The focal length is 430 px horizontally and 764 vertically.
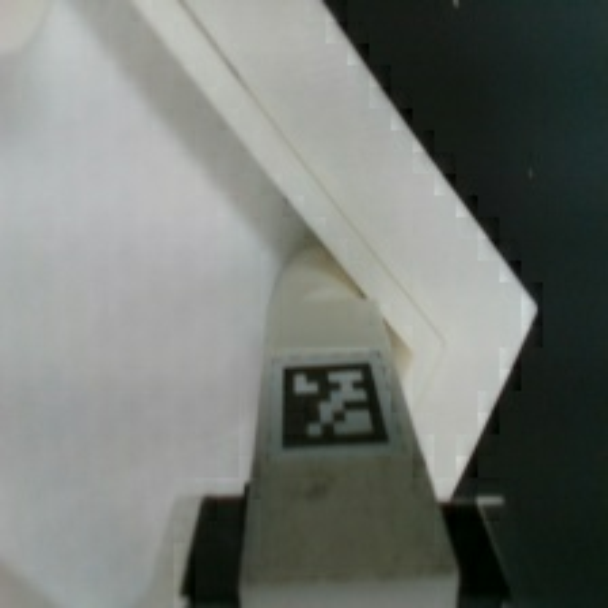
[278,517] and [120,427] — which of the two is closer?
[278,517]

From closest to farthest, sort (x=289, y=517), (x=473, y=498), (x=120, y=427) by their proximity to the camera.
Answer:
(x=289, y=517) < (x=120, y=427) < (x=473, y=498)

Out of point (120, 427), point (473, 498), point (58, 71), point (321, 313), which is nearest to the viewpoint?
point (321, 313)

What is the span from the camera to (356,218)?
0.116 meters

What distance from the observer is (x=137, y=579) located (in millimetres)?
159

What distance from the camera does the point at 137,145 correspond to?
0.133 meters

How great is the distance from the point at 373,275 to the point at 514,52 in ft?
0.222

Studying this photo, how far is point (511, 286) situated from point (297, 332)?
0.067 m

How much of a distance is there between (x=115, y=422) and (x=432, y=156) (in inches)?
4.71

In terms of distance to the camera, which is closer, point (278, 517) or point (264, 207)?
point (278, 517)

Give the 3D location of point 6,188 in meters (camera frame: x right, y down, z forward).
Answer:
(-0.093, -0.019, 0.132)

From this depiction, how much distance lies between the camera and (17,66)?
127 mm

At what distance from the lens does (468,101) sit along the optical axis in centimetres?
14.2

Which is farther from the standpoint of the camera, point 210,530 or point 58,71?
point 58,71

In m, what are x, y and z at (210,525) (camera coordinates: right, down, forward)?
(-0.017, 0.022, 0.075)

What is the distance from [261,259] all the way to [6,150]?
79 mm

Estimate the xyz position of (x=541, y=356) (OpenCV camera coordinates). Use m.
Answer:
(0.087, 0.012, 0.161)

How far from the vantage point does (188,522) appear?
76 mm

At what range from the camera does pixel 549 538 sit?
176mm

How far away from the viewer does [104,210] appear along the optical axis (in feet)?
0.445

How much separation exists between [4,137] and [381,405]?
123 millimetres

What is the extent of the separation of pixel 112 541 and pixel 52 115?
8.5 centimetres

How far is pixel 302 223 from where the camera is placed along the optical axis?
14.2 cm
